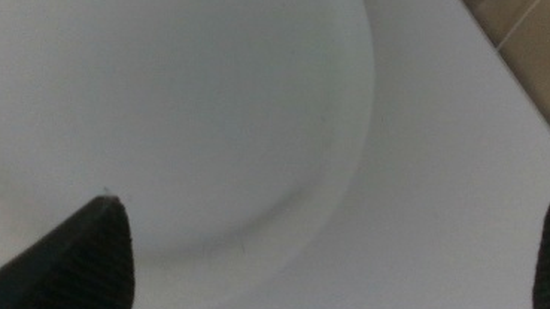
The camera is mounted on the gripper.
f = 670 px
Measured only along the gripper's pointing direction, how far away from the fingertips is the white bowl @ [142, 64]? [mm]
158 millimetres
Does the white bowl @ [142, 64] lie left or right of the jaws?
left
